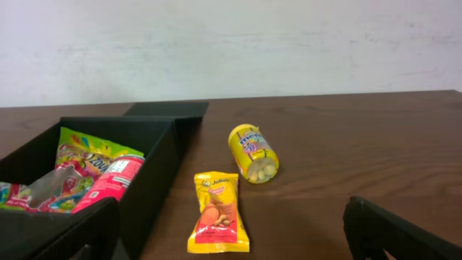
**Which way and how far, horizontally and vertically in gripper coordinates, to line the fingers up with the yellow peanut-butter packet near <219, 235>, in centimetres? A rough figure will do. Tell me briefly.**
Go 1 centimetre left and 14 centimetres down.

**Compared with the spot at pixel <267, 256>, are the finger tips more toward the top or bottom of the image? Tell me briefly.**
The finger tips are closer to the top edge than the spot at pixel <267, 256>.

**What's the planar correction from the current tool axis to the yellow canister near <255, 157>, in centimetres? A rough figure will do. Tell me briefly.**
Move 3 centimetres right and 9 centimetres down.

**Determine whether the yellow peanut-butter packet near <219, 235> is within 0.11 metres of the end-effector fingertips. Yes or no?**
No.

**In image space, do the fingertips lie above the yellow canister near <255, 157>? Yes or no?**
No.

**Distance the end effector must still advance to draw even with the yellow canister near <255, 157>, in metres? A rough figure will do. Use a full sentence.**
Ignoring sideways offset, the yellow canister near <255, 157> is ahead of the fingertips along the gripper's pointing direction by 0.20 metres.

